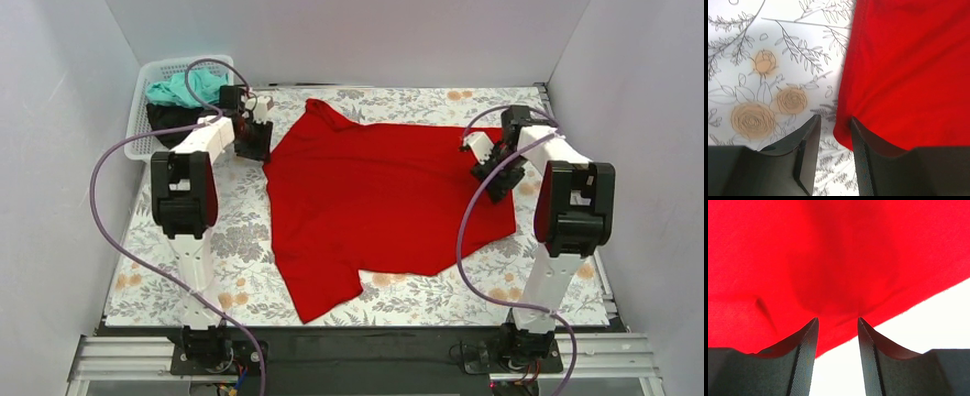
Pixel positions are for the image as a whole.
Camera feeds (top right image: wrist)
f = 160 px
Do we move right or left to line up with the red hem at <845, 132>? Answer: Relative to my fingers, the red hem at <845, 132> is on my right.
